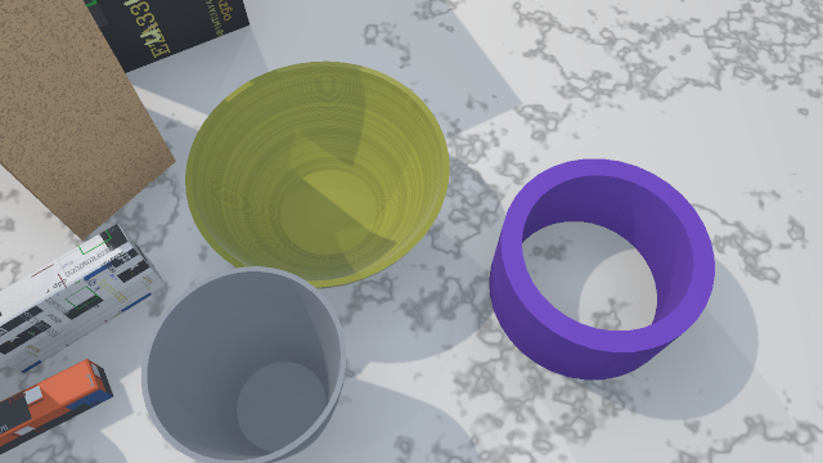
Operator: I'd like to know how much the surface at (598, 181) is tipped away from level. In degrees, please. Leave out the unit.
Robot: 89
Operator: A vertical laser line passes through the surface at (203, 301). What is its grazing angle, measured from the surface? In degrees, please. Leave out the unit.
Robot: 7
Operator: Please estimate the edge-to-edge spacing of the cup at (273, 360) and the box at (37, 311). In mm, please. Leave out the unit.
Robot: 56
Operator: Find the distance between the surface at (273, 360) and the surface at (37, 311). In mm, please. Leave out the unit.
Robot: 104
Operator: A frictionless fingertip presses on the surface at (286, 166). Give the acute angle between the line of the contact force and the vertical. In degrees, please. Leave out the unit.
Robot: 46
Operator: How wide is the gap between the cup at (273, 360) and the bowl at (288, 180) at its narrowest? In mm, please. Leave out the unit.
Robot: 9
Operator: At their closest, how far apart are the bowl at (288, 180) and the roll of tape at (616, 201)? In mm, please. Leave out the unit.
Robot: 29
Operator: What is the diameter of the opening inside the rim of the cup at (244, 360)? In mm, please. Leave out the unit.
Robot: 69
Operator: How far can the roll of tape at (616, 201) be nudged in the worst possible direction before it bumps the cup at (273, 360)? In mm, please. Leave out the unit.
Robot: 79
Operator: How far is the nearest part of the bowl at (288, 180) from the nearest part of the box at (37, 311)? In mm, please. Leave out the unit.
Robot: 29
